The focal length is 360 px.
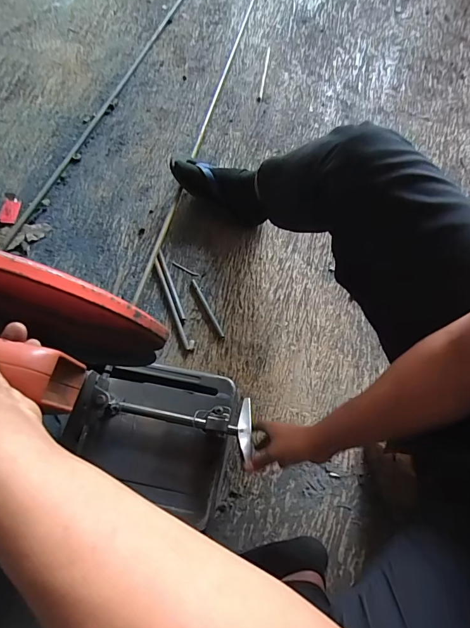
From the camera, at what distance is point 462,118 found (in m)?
1.023

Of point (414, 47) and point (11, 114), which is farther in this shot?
point (414, 47)

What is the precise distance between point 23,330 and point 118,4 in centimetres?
144.7

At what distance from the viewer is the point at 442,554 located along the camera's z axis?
0.342 meters

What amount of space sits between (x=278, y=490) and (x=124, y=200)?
0.740 m

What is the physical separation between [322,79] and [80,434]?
3.767 ft

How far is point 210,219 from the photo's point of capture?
0.854 metres

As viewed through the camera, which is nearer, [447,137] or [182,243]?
[182,243]

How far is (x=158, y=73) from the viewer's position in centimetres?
108.3

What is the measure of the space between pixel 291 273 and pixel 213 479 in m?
0.463

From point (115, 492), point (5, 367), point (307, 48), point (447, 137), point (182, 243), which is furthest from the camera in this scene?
point (307, 48)

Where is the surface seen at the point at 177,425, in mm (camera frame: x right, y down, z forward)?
(-99, 190, 615)

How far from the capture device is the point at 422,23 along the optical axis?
47.06 inches

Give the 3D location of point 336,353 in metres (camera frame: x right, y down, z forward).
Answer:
(0.216, 0.084, 0.760)

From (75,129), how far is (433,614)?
1189 millimetres

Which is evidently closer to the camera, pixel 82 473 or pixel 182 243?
pixel 82 473

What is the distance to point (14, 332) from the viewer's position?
0.248 metres

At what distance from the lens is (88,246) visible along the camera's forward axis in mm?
845

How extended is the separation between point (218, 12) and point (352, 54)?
1.585 ft

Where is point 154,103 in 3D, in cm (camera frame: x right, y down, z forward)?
(-23.0, -59.9, 102.5)

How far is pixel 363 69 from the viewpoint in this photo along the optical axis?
43.13 inches

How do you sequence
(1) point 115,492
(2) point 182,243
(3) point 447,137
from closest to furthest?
1. (1) point 115,492
2. (2) point 182,243
3. (3) point 447,137

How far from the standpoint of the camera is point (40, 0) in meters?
1.237
